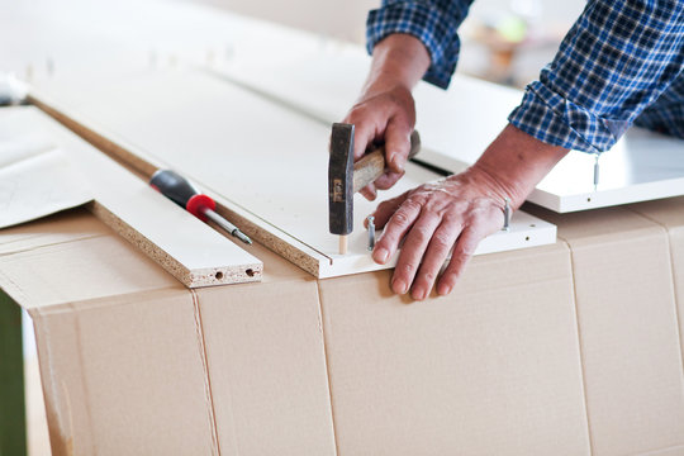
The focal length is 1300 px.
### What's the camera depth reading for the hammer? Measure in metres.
1.21 meters

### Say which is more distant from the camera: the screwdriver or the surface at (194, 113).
the surface at (194, 113)

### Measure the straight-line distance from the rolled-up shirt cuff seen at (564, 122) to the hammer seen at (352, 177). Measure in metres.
0.24 meters

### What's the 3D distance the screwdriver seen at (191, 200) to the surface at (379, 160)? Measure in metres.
0.20 meters

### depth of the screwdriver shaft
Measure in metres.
1.30 meters

